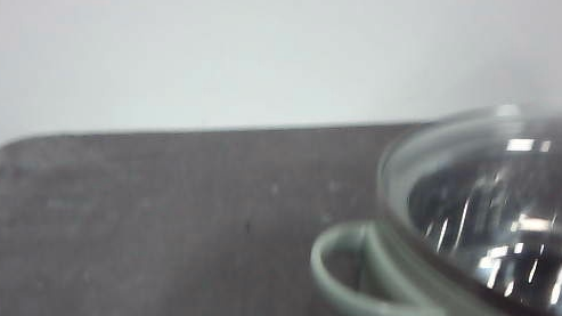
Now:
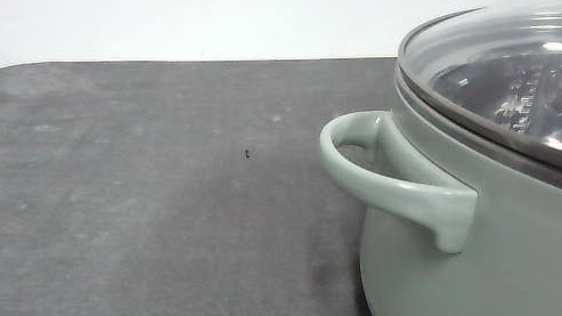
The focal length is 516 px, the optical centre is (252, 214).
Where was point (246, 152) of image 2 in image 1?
[247, 225]
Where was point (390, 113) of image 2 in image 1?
[373, 225]
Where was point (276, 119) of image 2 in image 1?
[274, 190]
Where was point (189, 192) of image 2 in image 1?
[194, 268]
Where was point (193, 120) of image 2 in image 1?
[196, 192]
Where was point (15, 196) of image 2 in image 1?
[32, 275]
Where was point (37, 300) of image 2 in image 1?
out of view
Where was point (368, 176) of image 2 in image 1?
[352, 296]
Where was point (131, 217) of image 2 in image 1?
[141, 295]
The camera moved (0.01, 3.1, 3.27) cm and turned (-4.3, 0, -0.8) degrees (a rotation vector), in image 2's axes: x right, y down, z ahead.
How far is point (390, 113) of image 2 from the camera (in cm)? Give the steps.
Same point in image 1: (373, 225)
Lens distortion: small
Corrected for the turn = (373, 225) rotated by (4.3, 0, 0.8) degrees = (373, 188)
Parallax in y = 188 − 113 = 75 px
Pixels from centre = 188 − 214 = -26 px
Depth = (focal length × move down − pixels from centre × move ahead) ÷ parallax = (516 × 3.1 − (-26) × 3.27) ÷ 75 = (1599.6 − (-85.02)) ÷ 75 = 1684.62 ÷ 75 = 22.5 cm
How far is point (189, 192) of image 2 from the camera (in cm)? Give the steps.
Same point in image 1: (194, 268)
Lens distortion: small
Corrected for the turn = (194, 268) rotated by (4.3, 0, 0.8) degrees = (194, 228)
Parallax in y = 228 − 192 = 36 px
Pixels from centre = 228 − 214 = 14 px
Depth = (focal length × move down − pixels from centre × move ahead) ÷ parallax = (516 × 3.1 − 14 × 3.27) ÷ 36 = (1599.6 − 45.78) ÷ 36 = 1553.82 ÷ 36 = 43.2 cm
